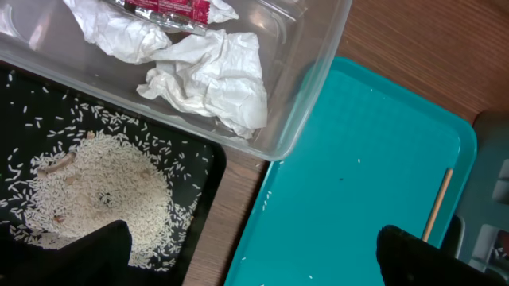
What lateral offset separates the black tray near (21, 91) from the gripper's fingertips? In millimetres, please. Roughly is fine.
Should be 239 mm left.

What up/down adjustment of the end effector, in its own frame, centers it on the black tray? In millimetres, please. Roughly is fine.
5 mm up.

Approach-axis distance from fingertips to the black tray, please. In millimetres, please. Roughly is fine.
Roughly 188 mm.

